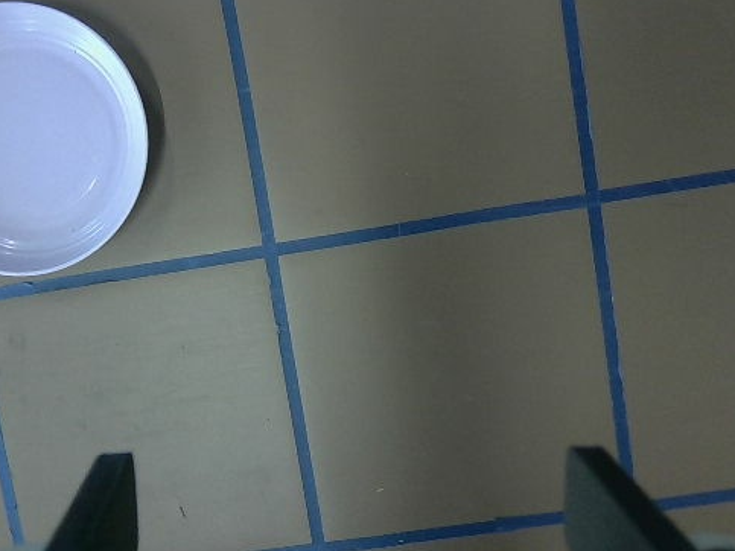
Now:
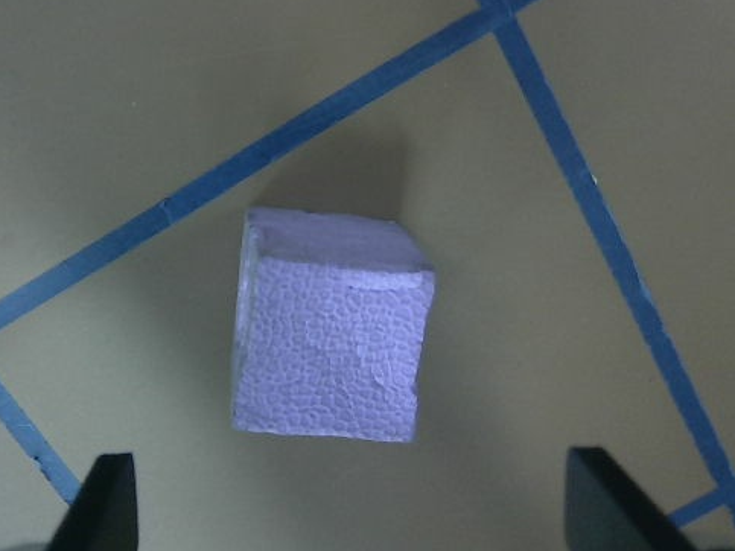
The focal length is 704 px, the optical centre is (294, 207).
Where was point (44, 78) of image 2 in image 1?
[372, 147]
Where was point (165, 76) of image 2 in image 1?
[426, 167]
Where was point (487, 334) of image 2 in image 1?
[529, 358]
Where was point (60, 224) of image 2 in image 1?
[346, 215]
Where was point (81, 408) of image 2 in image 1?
[312, 309]
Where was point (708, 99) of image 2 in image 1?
[683, 283]
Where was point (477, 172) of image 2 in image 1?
[555, 272]
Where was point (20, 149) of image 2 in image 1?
[346, 174]
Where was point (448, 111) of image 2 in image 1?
[551, 237]
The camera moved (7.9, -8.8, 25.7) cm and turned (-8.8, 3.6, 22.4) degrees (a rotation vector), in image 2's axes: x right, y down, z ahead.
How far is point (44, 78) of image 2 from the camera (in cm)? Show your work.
In image 1: (372, 147)
Lens distortion: small
Corrected for the turn = (372, 147) rotated by (8.8, -3.6, -22.4) degrees = (279, 21)
Parallax in x = 279 − 44 = 235 px
Pixels from centre = 279 − 294 = -15 px
Depth = (focal length × move right − pixels from centre × move ahead) ÷ parallax = (704 × 7.9 − (-15) × 25.7) ÷ 235 = (5561.6 − (-385.5)) ÷ 235 = 5947.1 ÷ 235 = 25.3 cm
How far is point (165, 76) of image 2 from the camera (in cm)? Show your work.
In image 1: (426, 167)
Lens distortion: small
Corrected for the turn = (426, 167) rotated by (8.8, -3.6, -22.4) degrees = (338, 20)
Parallax in x = 338 − 165 = 173 px
Pixels from centre = 338 − 294 = 44 px
Depth = (focal length × move right − pixels from centre × move ahead) ÷ parallax = (704 × 7.9 − 44 × 25.7) ÷ 173 = (5561.6 − 1130.8) ÷ 173 = 4430.8 ÷ 173 = 25.6 cm
